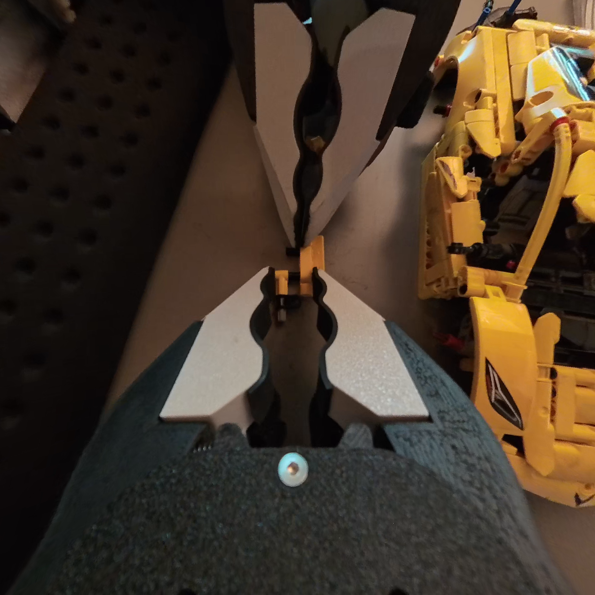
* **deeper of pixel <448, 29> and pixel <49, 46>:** Pixel <49, 46>
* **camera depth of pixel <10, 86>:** 158 mm
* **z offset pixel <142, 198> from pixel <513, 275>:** 28 mm
